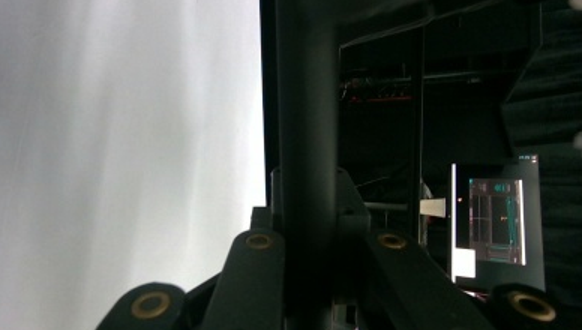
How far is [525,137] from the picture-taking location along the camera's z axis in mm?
2248

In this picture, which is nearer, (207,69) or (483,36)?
(207,69)

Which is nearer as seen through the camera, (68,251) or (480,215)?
(68,251)

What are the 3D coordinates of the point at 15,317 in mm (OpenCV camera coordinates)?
(-97, 54, 110)

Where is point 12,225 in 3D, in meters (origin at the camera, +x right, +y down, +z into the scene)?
(-0.097, 0.021, 0.109)

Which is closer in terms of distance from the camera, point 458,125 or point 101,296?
point 101,296

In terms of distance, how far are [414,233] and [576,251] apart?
5.723 ft

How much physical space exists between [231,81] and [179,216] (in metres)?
0.106

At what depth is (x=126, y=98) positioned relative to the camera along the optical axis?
15.4cm

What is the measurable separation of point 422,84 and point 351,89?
0.872 metres

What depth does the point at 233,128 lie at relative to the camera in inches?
9.43

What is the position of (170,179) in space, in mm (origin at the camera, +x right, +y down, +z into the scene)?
(-68, 8, 180)

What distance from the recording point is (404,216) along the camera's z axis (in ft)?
5.245

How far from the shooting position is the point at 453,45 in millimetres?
1741

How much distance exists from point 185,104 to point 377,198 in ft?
5.762

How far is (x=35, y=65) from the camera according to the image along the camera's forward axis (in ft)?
0.382

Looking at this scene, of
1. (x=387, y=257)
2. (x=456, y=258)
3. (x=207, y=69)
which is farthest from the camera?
(x=456, y=258)

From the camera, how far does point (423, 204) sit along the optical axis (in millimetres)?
1301

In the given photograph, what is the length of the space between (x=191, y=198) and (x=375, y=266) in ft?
0.495

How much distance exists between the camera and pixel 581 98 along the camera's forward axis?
2186 mm

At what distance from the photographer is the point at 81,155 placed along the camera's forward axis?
5.23 inches

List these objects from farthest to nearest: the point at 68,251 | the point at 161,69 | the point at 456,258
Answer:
1. the point at 456,258
2. the point at 161,69
3. the point at 68,251

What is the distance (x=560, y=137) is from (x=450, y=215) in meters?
1.255
